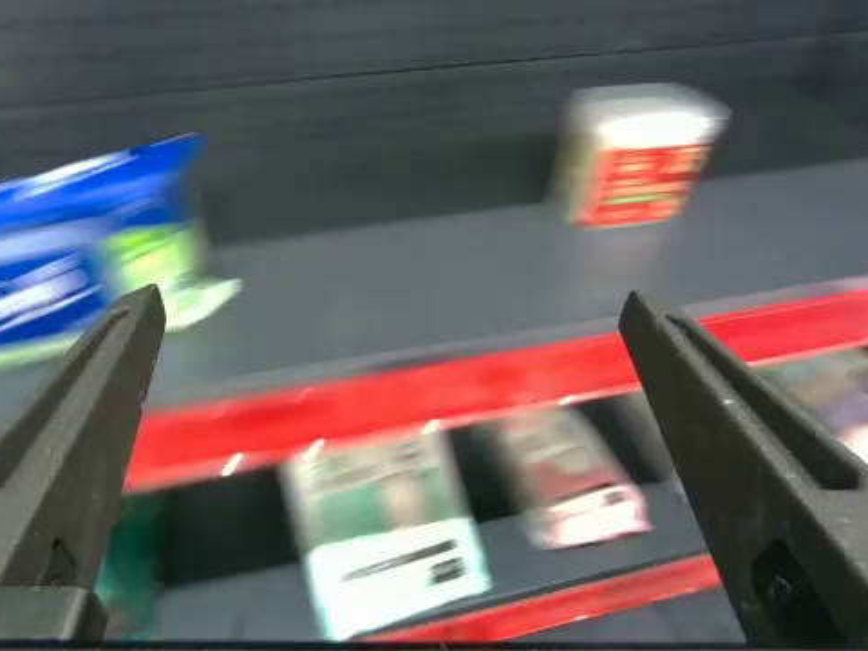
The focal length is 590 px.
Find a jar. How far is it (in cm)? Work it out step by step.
Pixel: (641, 154)
Opposite edges: (641, 85), (641, 225)
Span in pixels = 225 − 85 = 140 px
Actual span ≈ 9.6 cm
Depth = focal length × actual span ÷ span in pixels = 590 × 9.6 ÷ 140 = 40.5 cm
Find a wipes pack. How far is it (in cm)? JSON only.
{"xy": [9, 263], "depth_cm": 30.7}
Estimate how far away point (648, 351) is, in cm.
12.1
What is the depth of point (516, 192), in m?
0.48
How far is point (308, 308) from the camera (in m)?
0.38
